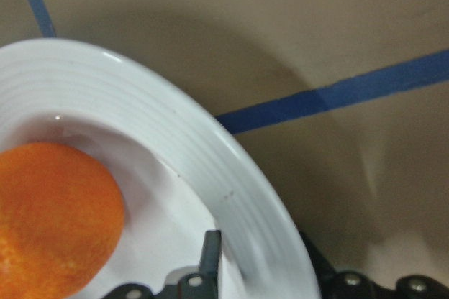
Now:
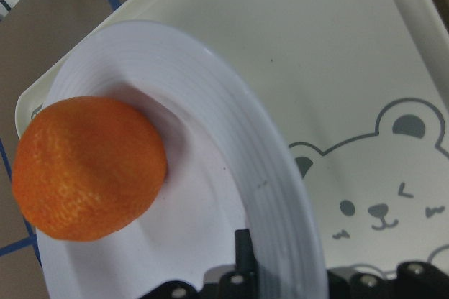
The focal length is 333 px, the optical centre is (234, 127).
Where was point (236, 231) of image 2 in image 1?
moved
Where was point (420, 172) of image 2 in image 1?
out of view
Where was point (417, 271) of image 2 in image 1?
on the gripper
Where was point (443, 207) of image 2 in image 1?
out of view
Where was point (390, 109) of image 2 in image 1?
out of view
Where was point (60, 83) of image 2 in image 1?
out of view
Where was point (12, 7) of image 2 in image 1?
out of view
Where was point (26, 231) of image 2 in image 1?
out of view
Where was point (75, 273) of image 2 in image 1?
out of view
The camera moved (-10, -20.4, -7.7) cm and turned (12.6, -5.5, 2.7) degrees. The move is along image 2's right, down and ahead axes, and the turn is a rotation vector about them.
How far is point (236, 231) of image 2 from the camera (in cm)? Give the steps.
Match in image 1: it moved, so can't triangulate
Estimated depth ≈ 13.8 cm
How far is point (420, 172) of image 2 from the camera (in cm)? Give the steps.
Match in image 1: out of view, so can't triangulate
Estimated depth ≈ 19.2 cm
